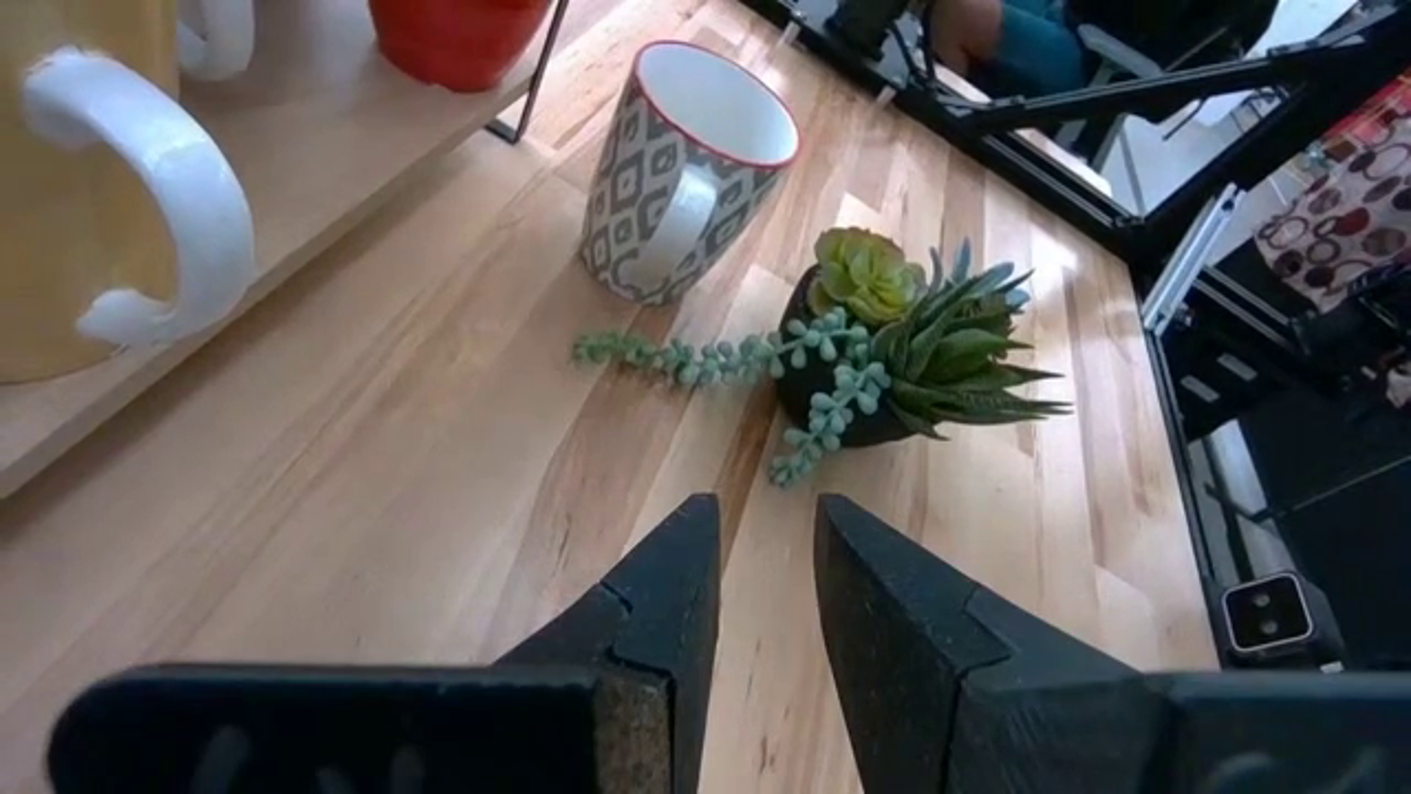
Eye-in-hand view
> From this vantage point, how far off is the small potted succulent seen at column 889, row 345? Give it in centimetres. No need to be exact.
32
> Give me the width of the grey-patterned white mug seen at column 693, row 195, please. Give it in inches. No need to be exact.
3
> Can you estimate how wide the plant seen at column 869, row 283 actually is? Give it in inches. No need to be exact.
2
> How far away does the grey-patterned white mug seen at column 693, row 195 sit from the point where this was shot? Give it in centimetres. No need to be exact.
29
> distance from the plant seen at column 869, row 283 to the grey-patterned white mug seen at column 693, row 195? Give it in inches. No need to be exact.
4
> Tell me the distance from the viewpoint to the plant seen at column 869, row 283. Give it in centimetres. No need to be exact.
34
